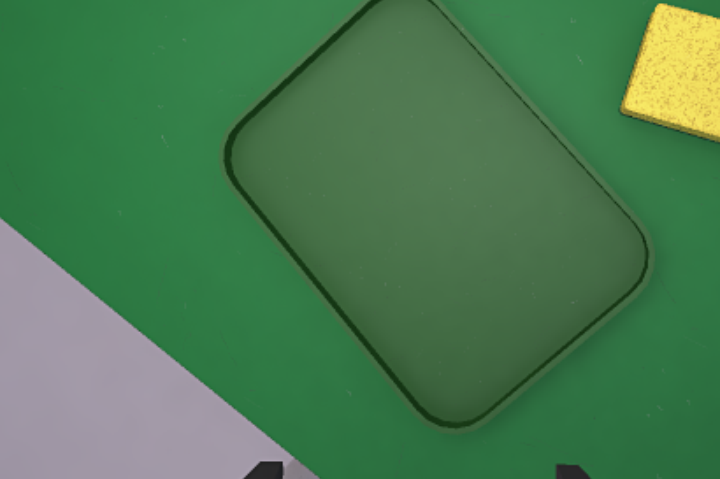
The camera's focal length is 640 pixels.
The lateral offset of the tray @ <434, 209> from the gripper fingertips is 0.007 meters to the right.
Measured from the fingertips, pixel <366, 425> is 0.334 meters away.
The distance between the lens and the tray is 0.459 meters.
